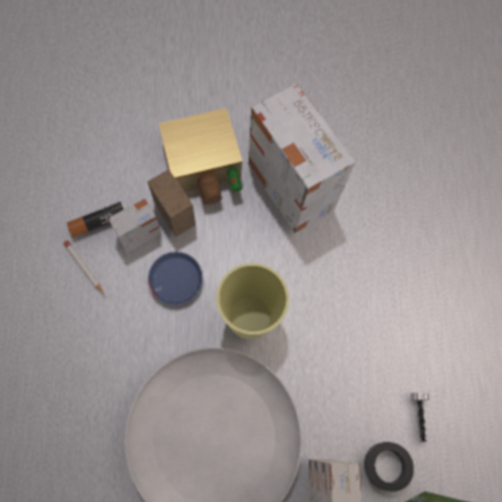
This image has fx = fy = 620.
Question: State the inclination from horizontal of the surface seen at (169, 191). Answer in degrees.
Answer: 0 deg.

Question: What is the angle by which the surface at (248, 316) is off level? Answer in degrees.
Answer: 0 deg.

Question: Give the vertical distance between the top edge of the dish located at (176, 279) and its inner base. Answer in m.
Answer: 0.010 meters.

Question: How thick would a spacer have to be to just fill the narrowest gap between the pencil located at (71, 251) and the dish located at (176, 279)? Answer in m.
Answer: 0.052 meters.

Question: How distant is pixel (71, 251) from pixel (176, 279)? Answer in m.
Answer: 0.132 meters.

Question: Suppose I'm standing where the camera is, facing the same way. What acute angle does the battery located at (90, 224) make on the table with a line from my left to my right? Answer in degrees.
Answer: 24 deg.

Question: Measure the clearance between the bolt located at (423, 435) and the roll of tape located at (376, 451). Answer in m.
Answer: 0.019 meters.

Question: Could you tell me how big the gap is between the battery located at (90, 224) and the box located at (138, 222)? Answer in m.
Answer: 0.012 meters.

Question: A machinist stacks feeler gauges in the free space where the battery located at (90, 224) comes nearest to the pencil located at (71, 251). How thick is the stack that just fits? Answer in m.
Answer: 0.006 meters.

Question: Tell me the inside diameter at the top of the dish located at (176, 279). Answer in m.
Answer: 0.062 meters.

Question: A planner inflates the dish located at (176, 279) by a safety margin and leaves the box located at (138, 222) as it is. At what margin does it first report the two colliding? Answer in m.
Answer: 0.028 meters.

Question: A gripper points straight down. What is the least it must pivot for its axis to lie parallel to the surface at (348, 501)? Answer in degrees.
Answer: 90 deg.

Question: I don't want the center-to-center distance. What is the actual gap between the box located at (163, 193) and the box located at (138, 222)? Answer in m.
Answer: 0.012 meters.

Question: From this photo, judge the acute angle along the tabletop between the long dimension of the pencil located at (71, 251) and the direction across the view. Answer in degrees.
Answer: 51 deg.

